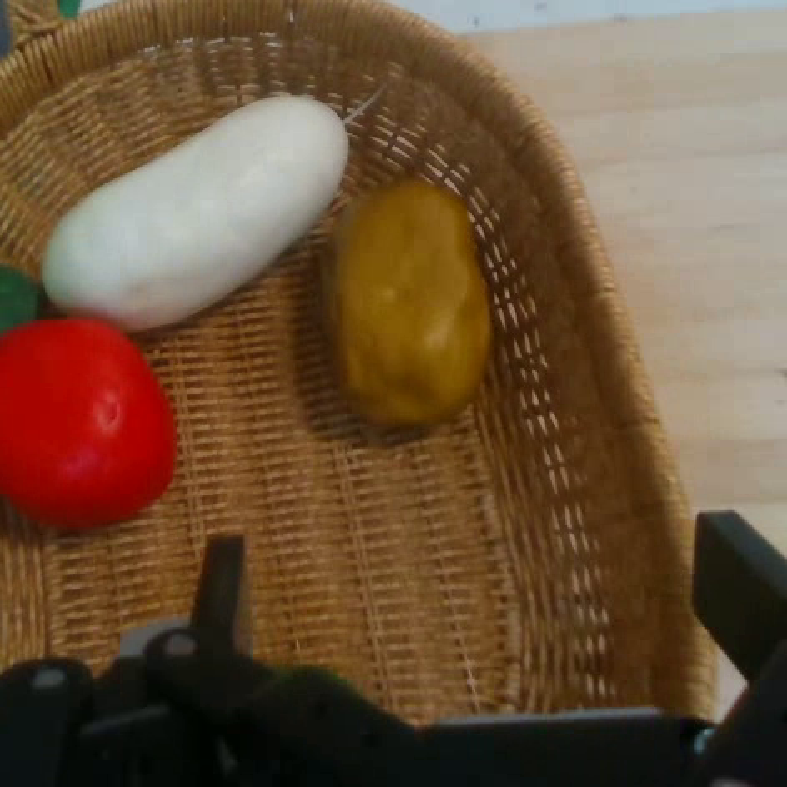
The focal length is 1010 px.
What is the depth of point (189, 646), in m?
0.130
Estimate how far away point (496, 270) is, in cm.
38.4
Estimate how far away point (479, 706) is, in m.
0.352
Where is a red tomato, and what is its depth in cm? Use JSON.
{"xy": [64, 407], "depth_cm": 33.1}
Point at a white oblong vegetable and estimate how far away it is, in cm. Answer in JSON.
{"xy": [167, 237], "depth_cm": 36.1}
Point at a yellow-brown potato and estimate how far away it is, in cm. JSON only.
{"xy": [404, 282], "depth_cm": 35.0}
